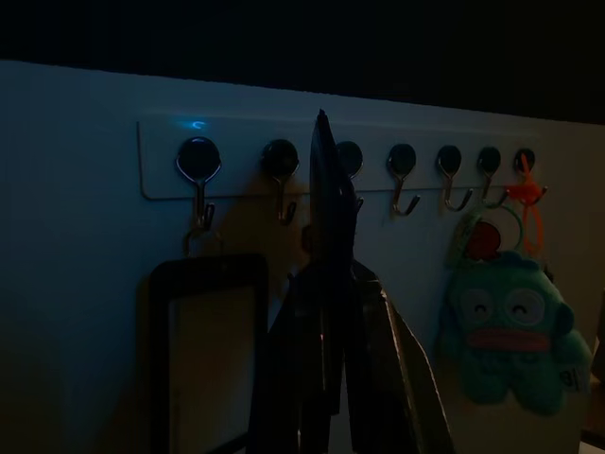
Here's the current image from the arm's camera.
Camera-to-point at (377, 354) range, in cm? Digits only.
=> 7.1
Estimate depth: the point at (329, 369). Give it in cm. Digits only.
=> 7.2
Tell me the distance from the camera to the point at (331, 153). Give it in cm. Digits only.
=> 9.4
